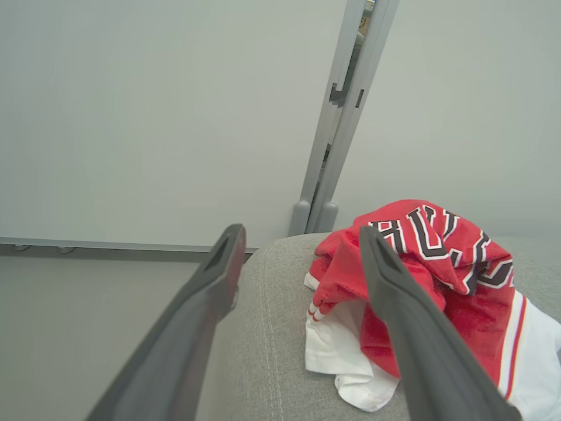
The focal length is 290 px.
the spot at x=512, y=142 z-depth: 0.63 m.
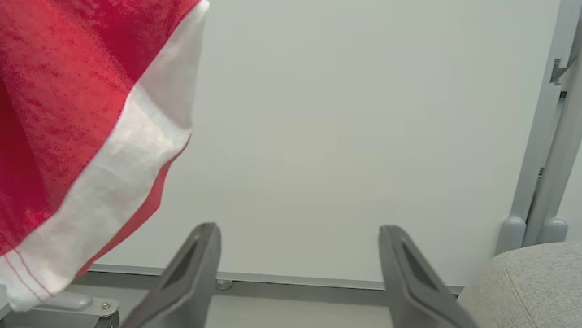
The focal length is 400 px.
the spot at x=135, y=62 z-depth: 0.19 m.
